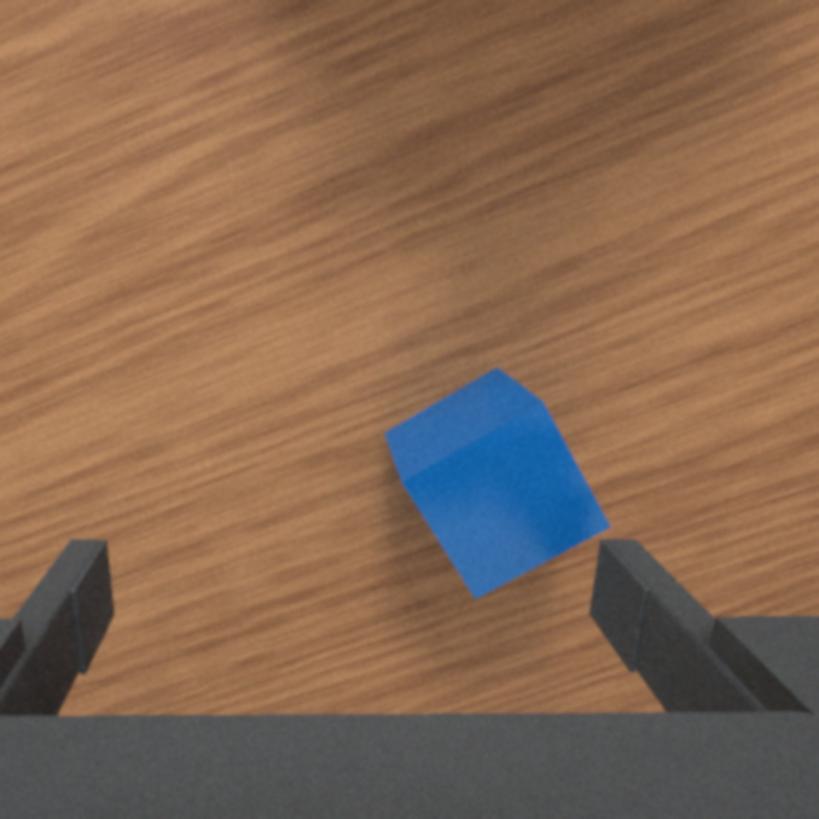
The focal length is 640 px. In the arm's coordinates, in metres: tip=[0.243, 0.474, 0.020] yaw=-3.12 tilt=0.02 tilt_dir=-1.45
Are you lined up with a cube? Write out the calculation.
Cube: pixel (495, 480)
Spot straight below the gripper: (343, 490)
Error right in the picture ≈ 0.033 m
Error up in the picture ≈ 0.018 m
Picture right, in the arm's axes = (cos(yaw), sin(yaw)) = (cos(-3.12), sin(-3.12)) = (-1.000, -0.022)
Picture up, in the arm's axes = (-sin(yaw), cos(yaw)) = (0.022, -1.000)
Move = error right × picture right + error up × picture up = 0.033 × (-1.000, -0.022) + 0.018 × (0.022, -1.000) = (-0.033, -0.019) m
New position = tip + move = (0.243, 0.474) + (-0.033, -0.019) = (0.210, 0.455) m
Length of the move = √((-0.033)² + (-0.019)²) = 0.038 m
Lined up (within 0.02 m)? 0.038 ≥ 0.02, so no
